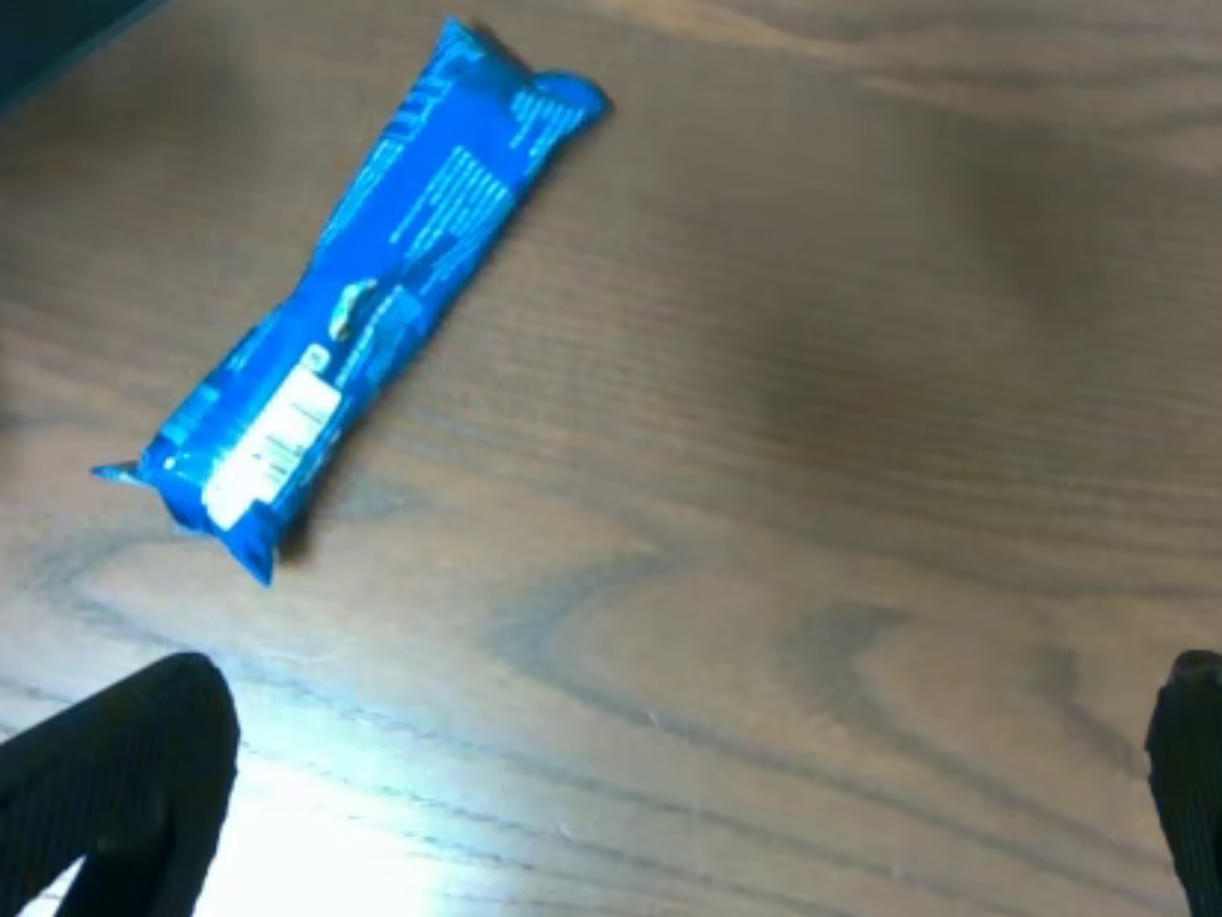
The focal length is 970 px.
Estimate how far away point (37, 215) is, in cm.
31.2
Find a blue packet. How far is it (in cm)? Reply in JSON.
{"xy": [235, 455], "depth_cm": 26.7}
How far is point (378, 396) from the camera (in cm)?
30.9
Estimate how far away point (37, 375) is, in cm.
30.1
